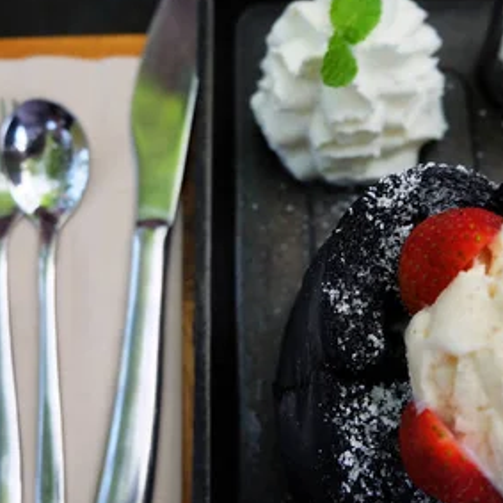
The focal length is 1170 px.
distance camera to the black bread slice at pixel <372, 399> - 30.7 cm
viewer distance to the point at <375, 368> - 30.7 cm
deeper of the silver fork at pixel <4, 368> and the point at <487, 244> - the silver fork at pixel <4, 368>
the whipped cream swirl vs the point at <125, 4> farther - the point at <125, 4>
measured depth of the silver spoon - 40.5 cm
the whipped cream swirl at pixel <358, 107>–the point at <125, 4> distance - 12.4 cm
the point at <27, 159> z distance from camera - 40.9 cm
